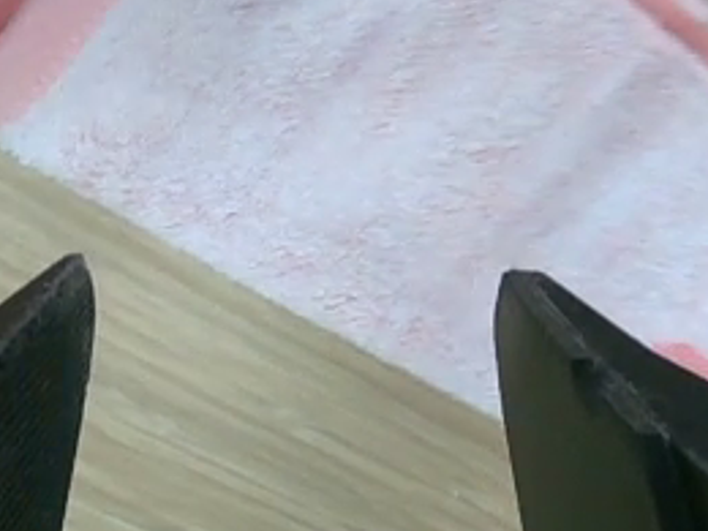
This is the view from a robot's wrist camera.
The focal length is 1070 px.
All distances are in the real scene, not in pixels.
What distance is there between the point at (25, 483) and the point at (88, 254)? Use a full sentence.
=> The segment joining the point at (25, 483) and the point at (88, 254) has a length of 149 mm.
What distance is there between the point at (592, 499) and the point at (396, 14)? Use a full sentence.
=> The segment joining the point at (592, 499) and the point at (396, 14) has a length of 170 mm.
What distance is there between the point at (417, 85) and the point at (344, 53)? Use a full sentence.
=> The segment joining the point at (417, 85) and the point at (344, 53) has a length of 22 mm.
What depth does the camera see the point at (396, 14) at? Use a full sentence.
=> Relative to the camera, the point at (396, 14) sits at a depth of 253 mm.
